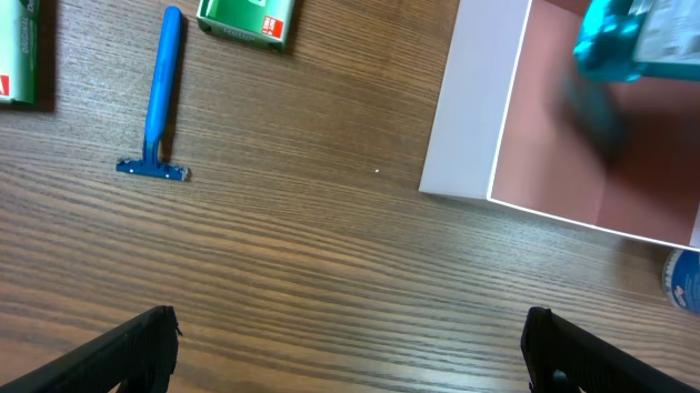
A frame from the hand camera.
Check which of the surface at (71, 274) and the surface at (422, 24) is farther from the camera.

the surface at (422, 24)

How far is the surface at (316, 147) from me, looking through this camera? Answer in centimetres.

27.4 centimeters

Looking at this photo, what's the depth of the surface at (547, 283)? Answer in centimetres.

33.2 centimeters

